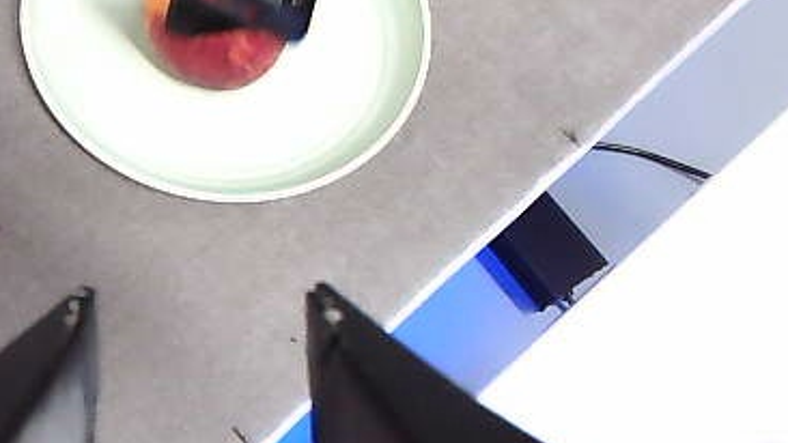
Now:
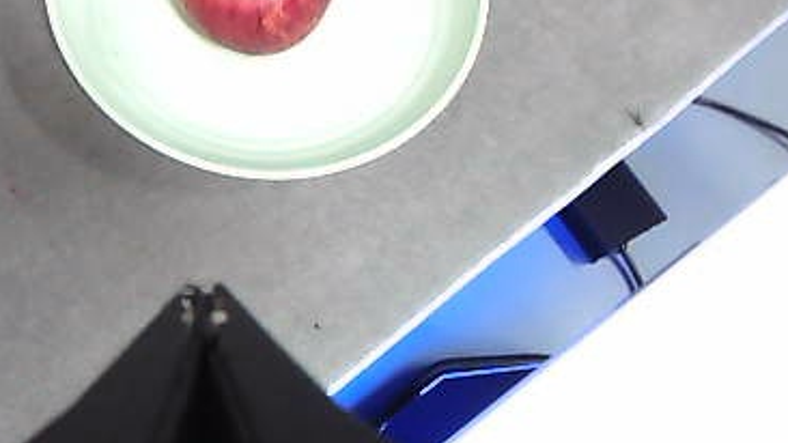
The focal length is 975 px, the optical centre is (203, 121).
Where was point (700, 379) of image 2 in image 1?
[649, 369]
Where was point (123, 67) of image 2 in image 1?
[98, 108]
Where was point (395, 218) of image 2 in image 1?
[359, 236]
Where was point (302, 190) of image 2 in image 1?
[273, 212]
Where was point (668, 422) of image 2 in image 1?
[623, 411]
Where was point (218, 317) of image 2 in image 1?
on the gripper
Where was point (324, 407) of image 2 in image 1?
on the gripper
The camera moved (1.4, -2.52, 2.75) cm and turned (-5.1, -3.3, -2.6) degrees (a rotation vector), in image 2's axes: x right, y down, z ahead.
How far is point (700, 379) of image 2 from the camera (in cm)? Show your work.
Same point in image 1: (649, 369)
Lens distortion: small
Without the rotation = (649, 369) rotated by (5.1, 3.3, 2.6) degrees = (699, 305)
Parallax in y = 305 - 379 = -74 px
Pixels from centre = 305 - 121 = 184 px
Depth = (focal length · move down - pixels from centre · move ahead) / parallax = (975 · (-2.52) - 184 · 2.75) / (-74) = (-2457 - 506) / (-74) = -2963 / (-74) = 40.0 cm
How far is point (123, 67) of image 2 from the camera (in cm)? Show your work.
Same point in image 1: (98, 108)
Lens distortion: small
Without the rotation = (98, 108) rotated by (5.1, 3.3, 2.6) degrees = (157, 18)
Parallax in y = 18 - 67 = -49 px
Pixels from centre = 18 - 121 = -103 px
Depth = (focal length · move down - pixels from centre · move ahead) / parallax = (975 · (-2.52) - (-103) · 2.75) / (-49) = (-2457 - (-283.25)) / (-49) = -2173.75 / (-49) = 44.4 cm
